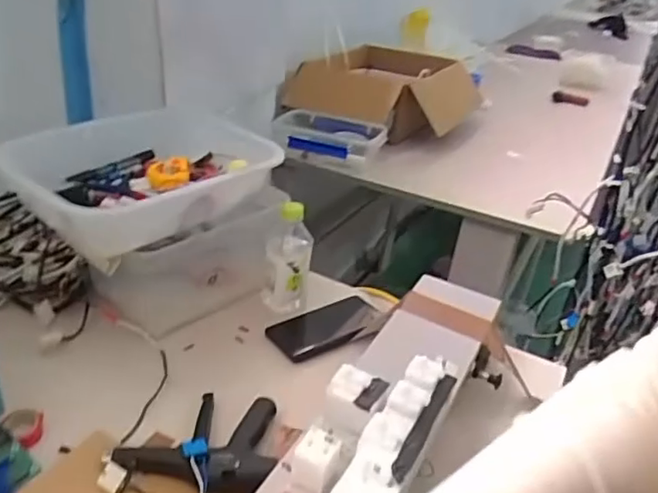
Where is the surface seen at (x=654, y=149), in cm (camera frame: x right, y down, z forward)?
(56.2, -16.8, 107.9)

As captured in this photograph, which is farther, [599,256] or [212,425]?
[599,256]

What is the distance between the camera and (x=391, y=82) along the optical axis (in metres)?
2.010

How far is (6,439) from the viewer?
0.587 meters

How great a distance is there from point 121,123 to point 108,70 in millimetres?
261

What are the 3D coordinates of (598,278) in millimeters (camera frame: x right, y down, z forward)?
(534, 64, 1224)

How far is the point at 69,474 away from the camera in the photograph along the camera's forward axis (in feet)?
1.914

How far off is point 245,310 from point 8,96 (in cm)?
73.2

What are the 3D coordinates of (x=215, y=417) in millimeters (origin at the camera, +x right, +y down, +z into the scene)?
(-134, 201, 687)

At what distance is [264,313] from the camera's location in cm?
85.2

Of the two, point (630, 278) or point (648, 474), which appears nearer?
point (648, 474)

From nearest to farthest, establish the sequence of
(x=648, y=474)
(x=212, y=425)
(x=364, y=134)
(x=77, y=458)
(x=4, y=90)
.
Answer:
(x=648, y=474) < (x=77, y=458) < (x=212, y=425) < (x=4, y=90) < (x=364, y=134)

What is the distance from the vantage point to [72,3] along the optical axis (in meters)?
0.976

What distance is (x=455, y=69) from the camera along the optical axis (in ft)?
5.951

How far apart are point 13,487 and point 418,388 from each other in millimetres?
407

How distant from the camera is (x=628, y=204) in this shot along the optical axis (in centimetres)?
113.7

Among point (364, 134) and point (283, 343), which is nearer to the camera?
point (283, 343)

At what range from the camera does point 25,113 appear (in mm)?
1201

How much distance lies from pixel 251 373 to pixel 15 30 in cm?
77.0

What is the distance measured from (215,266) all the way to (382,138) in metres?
0.718

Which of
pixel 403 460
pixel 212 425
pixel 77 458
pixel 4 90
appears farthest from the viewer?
pixel 4 90

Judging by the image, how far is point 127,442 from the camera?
634 mm

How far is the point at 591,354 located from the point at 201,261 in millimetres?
879
